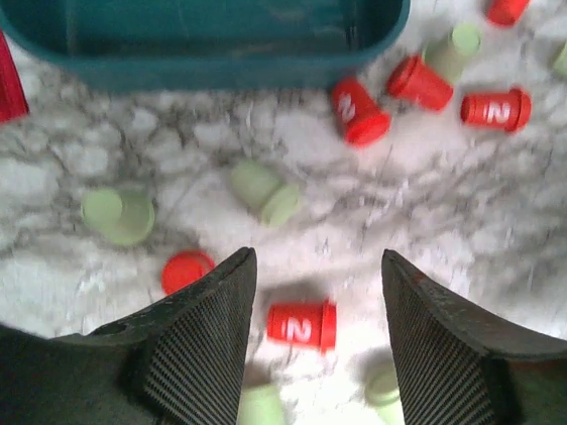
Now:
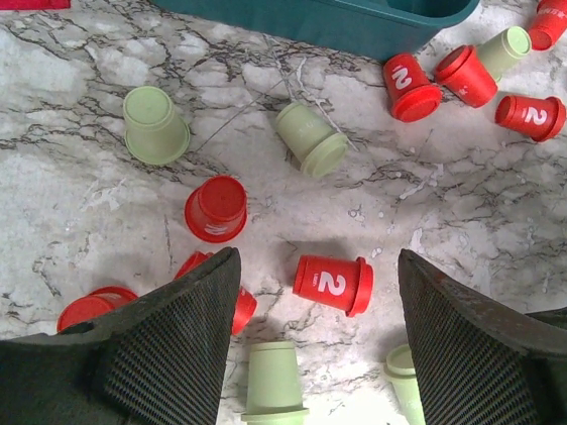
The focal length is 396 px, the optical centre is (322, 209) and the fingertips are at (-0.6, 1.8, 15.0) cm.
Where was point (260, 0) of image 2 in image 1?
[194, 71]
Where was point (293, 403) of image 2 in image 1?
out of view
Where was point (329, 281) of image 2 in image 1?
[296, 326]
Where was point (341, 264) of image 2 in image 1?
[306, 308]
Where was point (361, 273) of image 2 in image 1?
[324, 315]
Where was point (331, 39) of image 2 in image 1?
[271, 83]
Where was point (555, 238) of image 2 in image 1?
[538, 230]
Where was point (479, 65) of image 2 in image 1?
[428, 72]
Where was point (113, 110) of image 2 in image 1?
[85, 202]
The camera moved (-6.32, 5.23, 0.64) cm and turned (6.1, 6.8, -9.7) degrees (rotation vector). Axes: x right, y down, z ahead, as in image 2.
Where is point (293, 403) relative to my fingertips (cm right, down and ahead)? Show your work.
In image 1: out of view, so can't triangulate
Depth ≈ 20.4 cm
Right of the camera = (x - centre x) · depth / focal length = (293 - 322) · 20.4 / 396 = -1.5 cm
Down from the camera = (y - centre y) · depth / focal length = (403 - 209) · 20.4 / 396 = 10.0 cm
From the fingertips = (right, down, depth) - fingertips = (-1.5, 10.0, 20.4) - (-0.6, 1.8, 15.0) = (-0.9, 8.2, 5.4) cm
Between the fingers? no
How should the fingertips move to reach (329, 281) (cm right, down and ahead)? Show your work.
In image 1: (296, 326)
Lens distortion: small
Without the rotation = (296, 326) rotated by (-6.1, -6.8, 9.7) degrees = (222, 365)
Parallax in x = 222 - 329 = -107 px
Pixels from centre = 222 - 322 = -100 px
Depth = (focal length · move right - pixels from centre · move ahead) / parallax = (396 · (-6.32) - (-100) · 0.64) / (-107) = (-2502.72 - (-64)) / (-107) = -2438.72 / (-107) = 22.8 cm
Right of the camera = (x - centre x) · depth / focal length = (329 - 322) · 22.8 / 396 = 0.4 cm
Down from the camera = (y - centre y) · depth / focal length = (281 - 209) · 22.8 / 396 = 4.1 cm
From the fingertips = (right, down, depth) - fingertips = (0.4, 4.1, 22.8) - (-0.6, 1.8, 15.0) = (1.0, 2.3, 7.8) cm
Between the fingers? no
